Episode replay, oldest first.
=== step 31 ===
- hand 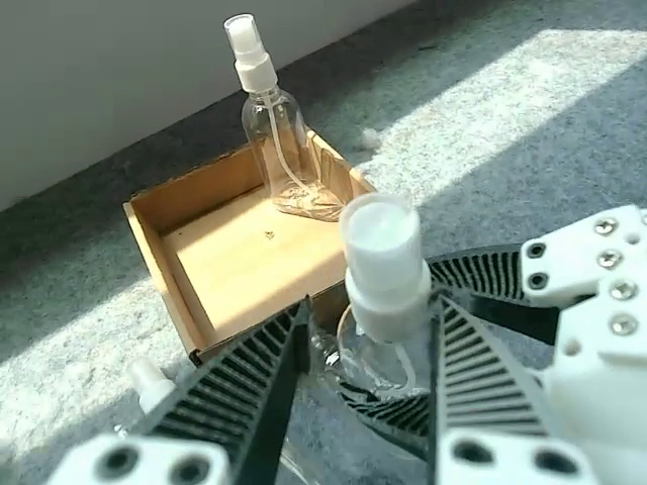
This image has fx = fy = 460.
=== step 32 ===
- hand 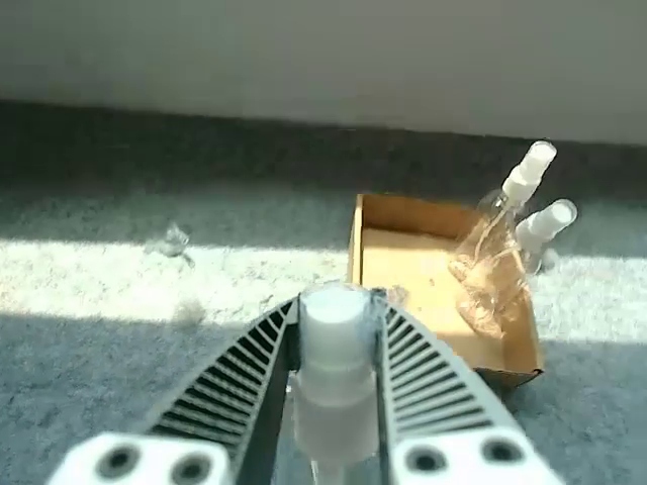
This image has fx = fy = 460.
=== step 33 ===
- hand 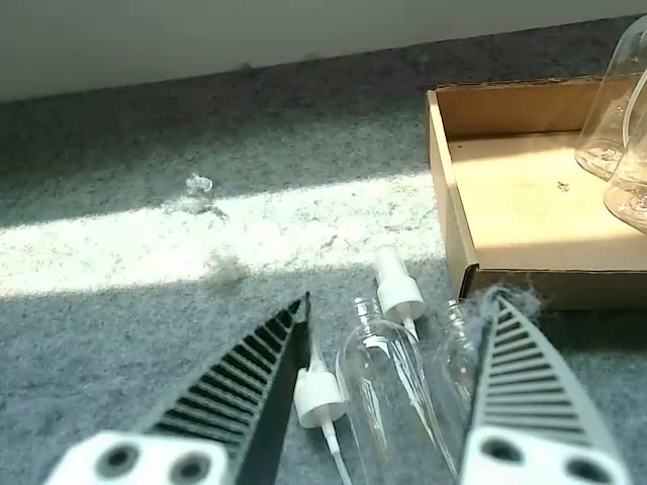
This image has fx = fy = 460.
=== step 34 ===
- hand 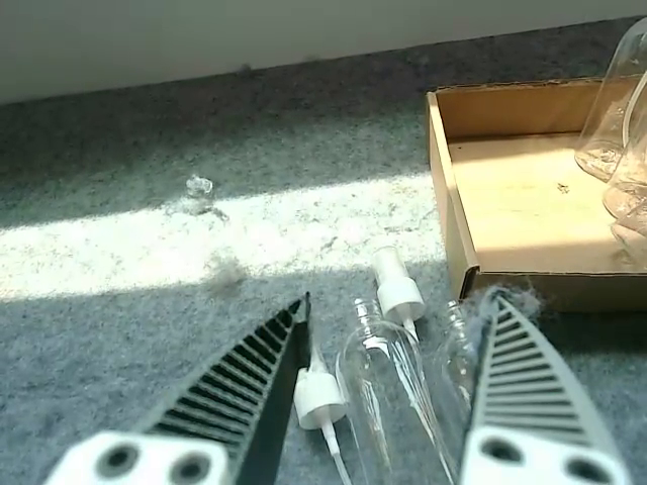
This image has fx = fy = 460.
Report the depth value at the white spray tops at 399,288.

About 23.7 centimetres

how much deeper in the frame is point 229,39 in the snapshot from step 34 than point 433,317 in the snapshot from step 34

About 15.7 centimetres

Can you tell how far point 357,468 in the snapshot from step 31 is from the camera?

About 23.7 centimetres

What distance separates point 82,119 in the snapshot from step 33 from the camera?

About 39.5 centimetres

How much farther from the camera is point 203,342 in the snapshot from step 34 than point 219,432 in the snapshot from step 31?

16.3 centimetres

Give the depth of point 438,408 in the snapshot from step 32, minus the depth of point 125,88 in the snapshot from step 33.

-33.2 centimetres

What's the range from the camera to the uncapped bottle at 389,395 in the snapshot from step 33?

About 21.9 centimetres

